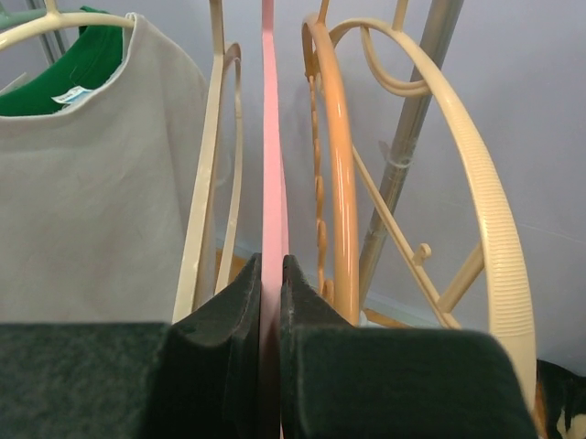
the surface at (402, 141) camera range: 312 millimetres
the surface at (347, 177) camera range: 164 millimetres
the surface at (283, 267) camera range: 125 millimetres
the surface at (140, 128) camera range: 314 millimetres
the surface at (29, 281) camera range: 225 millimetres
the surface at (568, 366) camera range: 554 millimetres
